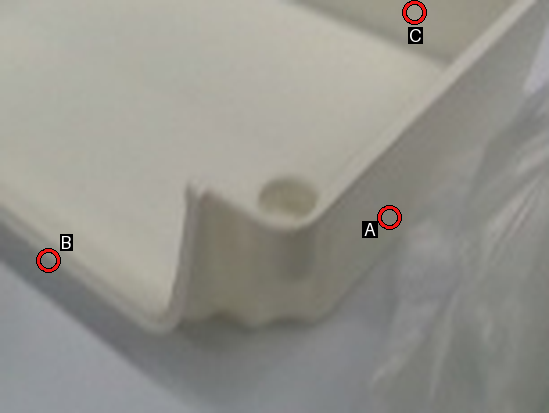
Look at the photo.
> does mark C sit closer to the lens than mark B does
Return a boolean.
false
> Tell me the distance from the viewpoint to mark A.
about 263 millimetres
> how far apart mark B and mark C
about 197 millimetres
